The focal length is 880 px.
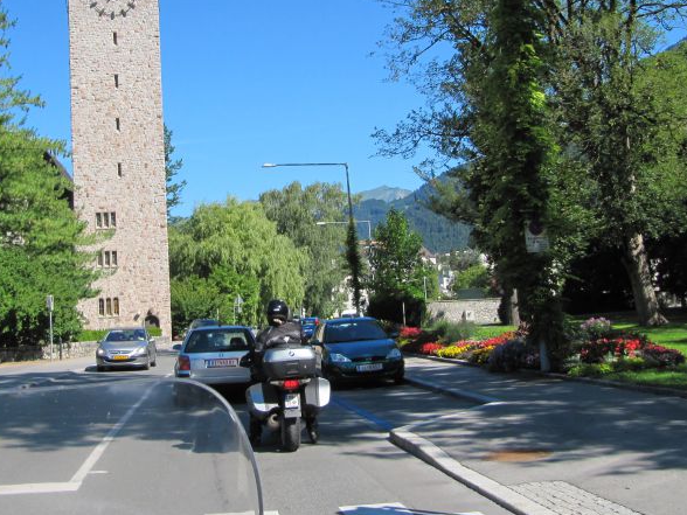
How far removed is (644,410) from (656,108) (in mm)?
16119

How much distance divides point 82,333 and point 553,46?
119 ft

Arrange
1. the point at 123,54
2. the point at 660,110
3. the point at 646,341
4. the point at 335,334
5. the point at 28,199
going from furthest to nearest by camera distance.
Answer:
the point at 123,54
the point at 28,199
the point at 660,110
the point at 335,334
the point at 646,341

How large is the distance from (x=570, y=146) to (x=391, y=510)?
68.5 ft

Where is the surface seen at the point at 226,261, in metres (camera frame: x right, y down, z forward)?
(-8.57, 0.24, 63.97)

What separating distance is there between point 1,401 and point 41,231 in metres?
43.1

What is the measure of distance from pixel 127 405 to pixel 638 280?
28797 mm

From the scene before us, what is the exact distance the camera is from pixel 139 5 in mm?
59949

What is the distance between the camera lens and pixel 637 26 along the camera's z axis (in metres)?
26.1

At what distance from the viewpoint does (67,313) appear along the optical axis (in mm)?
43619

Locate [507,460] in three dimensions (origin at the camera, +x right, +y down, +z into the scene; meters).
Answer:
(1.65, 2.05, 9.04)

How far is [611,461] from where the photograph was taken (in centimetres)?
854

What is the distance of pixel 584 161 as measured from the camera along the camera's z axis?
26.3 m

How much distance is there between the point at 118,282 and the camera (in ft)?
194

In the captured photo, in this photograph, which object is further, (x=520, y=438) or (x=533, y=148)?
(x=533, y=148)

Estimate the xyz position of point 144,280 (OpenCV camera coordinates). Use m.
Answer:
(-13.47, 1.57, 59.18)

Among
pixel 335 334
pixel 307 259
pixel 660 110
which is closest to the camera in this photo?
pixel 335 334

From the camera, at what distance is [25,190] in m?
41.7

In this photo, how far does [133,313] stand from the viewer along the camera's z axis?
58.9 m

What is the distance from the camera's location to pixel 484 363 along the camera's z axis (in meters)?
20.2

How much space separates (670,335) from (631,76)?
753cm

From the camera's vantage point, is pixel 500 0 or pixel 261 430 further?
pixel 500 0

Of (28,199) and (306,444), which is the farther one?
(28,199)
